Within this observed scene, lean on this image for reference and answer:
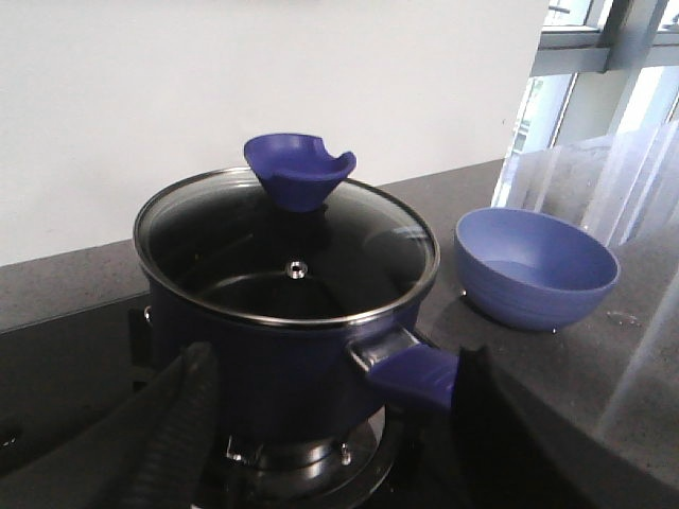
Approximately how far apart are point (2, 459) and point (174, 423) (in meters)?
0.309

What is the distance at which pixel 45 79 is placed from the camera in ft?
1.381

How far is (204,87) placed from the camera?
19.72 inches

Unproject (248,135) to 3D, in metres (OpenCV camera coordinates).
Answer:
(-0.097, -0.104, 0.554)

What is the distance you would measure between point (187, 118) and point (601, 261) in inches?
16.46

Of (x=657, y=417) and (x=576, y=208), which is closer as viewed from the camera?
(x=657, y=417)

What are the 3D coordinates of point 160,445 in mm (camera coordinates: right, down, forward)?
(-26, 31, 78)

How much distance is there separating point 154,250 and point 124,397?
155mm

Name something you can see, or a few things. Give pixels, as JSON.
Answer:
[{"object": "blue cup-shaped knob", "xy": [298, 171]}]

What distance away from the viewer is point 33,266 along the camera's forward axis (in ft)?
1.549

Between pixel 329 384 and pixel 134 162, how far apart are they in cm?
33.7

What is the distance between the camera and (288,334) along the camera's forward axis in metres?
0.231

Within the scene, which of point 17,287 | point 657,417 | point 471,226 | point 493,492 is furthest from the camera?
point 471,226

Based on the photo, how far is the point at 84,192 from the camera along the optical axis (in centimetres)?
48.4

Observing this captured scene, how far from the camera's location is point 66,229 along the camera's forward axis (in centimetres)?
49.2

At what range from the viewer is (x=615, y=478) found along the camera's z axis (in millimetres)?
69

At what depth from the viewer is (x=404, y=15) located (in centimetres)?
59.9

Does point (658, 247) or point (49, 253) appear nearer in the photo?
point (49, 253)
